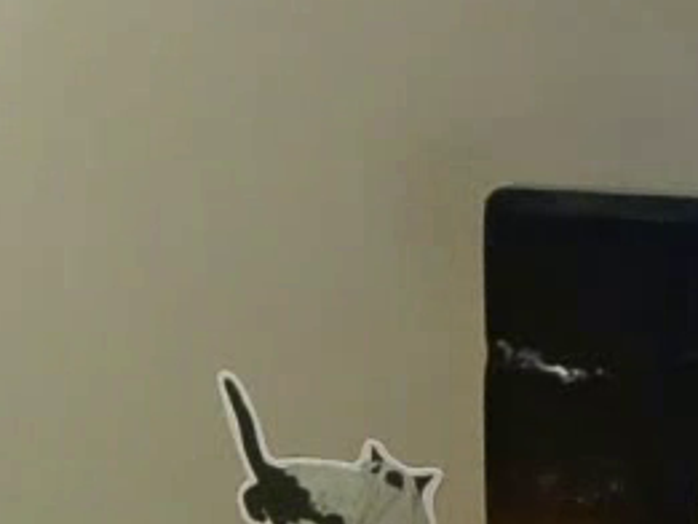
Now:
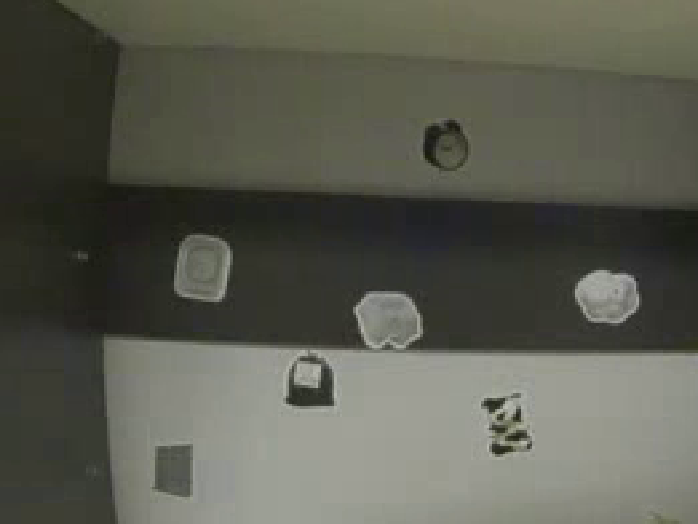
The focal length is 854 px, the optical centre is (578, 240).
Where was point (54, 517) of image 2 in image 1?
hidden
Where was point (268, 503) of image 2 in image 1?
hidden
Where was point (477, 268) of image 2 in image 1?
hidden
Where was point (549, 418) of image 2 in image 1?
out of view
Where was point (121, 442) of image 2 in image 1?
hidden
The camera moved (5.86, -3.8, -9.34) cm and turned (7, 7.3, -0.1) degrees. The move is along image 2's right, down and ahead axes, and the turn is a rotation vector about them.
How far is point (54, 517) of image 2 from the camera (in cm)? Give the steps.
Match in image 1: hidden, so can't triangulate
Depth ≈ 41.6 cm
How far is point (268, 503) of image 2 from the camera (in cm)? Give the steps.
Match in image 1: hidden, so can't triangulate
Depth ≈ 60.0 cm
